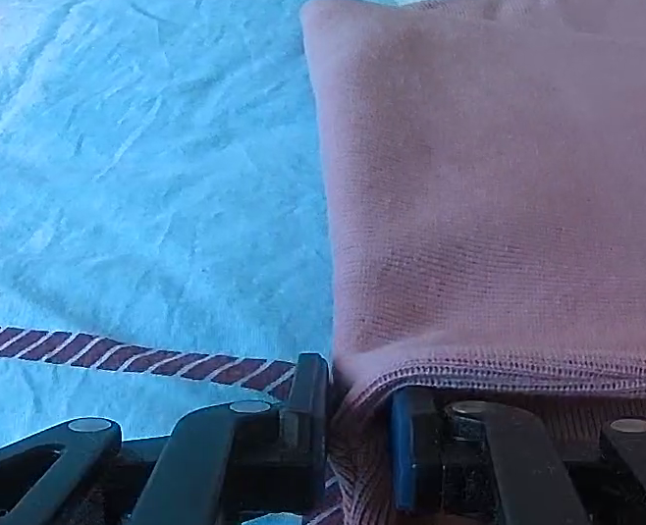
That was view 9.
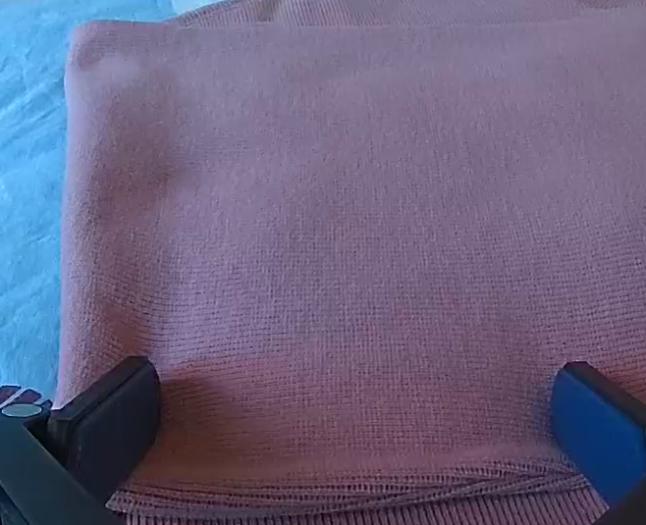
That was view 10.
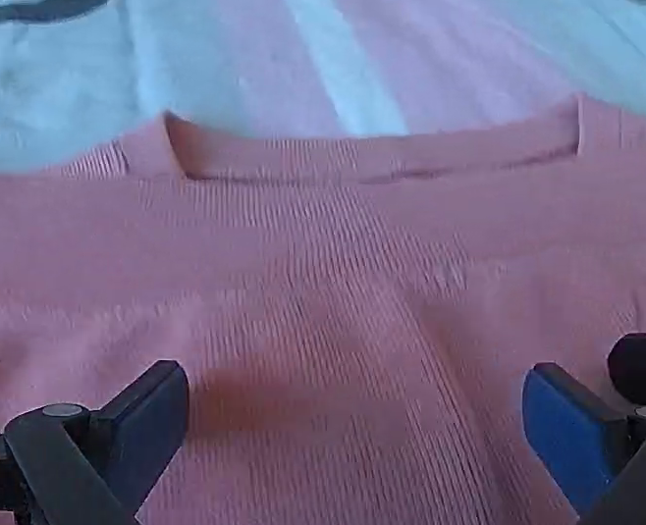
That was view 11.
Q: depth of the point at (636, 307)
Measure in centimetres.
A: 20.9
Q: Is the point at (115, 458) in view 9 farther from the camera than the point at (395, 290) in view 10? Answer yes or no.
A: no
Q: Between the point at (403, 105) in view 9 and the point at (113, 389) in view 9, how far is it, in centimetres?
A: 10.8
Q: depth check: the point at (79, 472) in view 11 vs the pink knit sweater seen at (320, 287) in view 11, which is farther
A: pink knit sweater seen at (320, 287) in view 11
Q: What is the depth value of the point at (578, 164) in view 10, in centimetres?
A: 19.0
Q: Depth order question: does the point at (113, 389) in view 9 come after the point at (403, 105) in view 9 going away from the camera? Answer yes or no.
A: no
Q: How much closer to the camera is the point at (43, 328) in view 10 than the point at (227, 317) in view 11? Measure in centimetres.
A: 3.0
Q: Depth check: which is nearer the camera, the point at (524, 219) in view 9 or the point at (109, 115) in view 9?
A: point at (524, 219) in view 9
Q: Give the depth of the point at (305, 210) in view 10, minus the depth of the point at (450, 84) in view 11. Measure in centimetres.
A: -12.9
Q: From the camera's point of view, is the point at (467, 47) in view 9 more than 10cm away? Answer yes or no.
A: yes
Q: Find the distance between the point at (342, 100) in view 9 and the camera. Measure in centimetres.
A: 20.4
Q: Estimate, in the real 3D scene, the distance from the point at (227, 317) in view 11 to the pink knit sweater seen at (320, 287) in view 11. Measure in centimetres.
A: 2.9
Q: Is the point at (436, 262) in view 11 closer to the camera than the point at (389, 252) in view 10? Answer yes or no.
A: no
